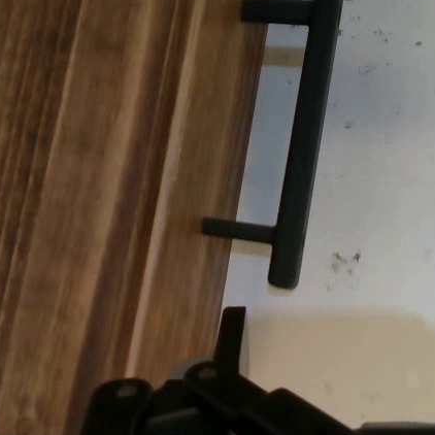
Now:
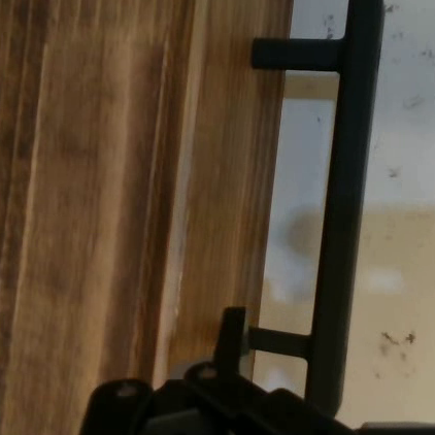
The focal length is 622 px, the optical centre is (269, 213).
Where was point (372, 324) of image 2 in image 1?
[326, 245]
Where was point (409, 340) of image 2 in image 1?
[356, 259]
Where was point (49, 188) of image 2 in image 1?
[83, 73]
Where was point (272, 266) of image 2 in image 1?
[245, 199]
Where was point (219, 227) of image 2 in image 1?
[208, 133]
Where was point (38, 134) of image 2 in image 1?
[77, 34]
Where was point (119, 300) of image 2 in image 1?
[133, 157]
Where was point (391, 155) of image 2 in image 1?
[347, 110]
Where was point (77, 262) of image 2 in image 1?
[102, 128]
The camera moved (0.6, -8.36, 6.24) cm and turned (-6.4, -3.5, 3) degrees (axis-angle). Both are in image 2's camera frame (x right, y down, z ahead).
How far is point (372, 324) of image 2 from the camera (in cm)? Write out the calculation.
In image 1: (326, 245)
Lens distortion: small
With the camera's turn undone = (326, 245) rotated by (6.4, 3.5, -3) degrees = (364, 171)
Disparity in y = 171 − 324 = -153 px
Pixels from centre = 171 − 213 = -42 px
Depth = (focal length × move down − pixels from centre × move ahead) / disparity = (622 × (-8.36) − (-42) × 6.24) / (-153) = (-5199.92 − (-262.08)) / (-153) = -4937.84 / (-153) = 32.3 cm
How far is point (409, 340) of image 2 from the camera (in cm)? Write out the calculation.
In image 1: (356, 259)
Lens distortion: small
With the camera's turn undone = (356, 259) rotated by (6.4, 3.5, -3) degrees = (395, 184)
Disparity in y = 184 − 340 = -156 px
Pixels from centre = 184 − 213 = -29 px
Depth = (focal length × move down − pixels from centre × move ahead) / disparity = (622 × (-8.36) − (-29) × 6.24) / (-156) = (-5199.92 − (-180.96)) / (-156) = -5018.96 / (-156) = 32.2 cm
